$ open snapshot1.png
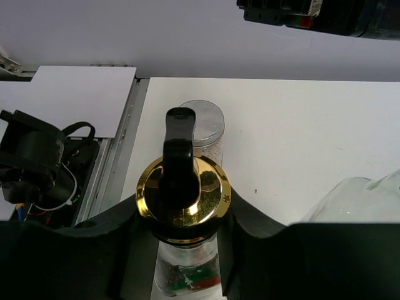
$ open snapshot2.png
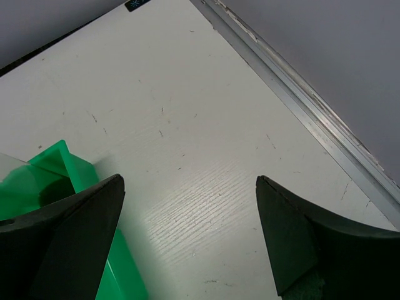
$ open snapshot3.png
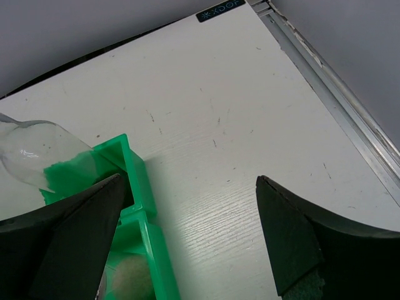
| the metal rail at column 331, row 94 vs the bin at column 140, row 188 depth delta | 9.3 cm |
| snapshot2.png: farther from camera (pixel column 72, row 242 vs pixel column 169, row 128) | Pixel column 169, row 128 |
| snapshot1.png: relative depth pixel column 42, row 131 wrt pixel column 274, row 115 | -17.5 cm |
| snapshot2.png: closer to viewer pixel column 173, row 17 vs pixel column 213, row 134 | Pixel column 213, row 134 |
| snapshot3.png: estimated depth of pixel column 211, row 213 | 36.4 cm |
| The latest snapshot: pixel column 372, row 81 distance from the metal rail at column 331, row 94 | 6.2 cm |
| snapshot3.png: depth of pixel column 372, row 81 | 37.6 cm |
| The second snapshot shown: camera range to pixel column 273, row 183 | 12.5 cm |
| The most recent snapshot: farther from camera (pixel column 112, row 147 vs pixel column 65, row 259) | Pixel column 112, row 147 |
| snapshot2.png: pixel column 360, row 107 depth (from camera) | 34.2 cm |
